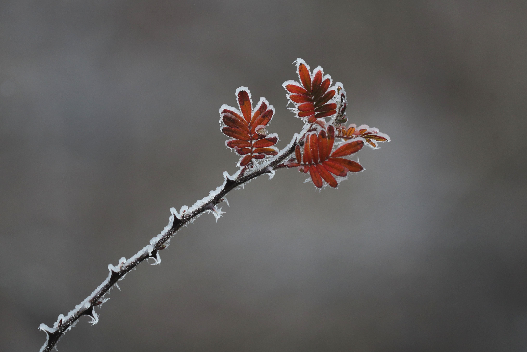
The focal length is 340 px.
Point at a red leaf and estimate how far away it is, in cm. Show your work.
Pixel: (312, 95)
Opposite edges: (300, 59), (324, 121)
Size in the image = √((324 - 300)² + (121 - 59)²) = 66 px
True size ≈ 2.3 cm
Depth = focal length × true size / size in the image = 340 × 2.3 / 66 = 11.8 cm
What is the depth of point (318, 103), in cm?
11.8
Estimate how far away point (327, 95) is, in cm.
11.6
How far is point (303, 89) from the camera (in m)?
0.118
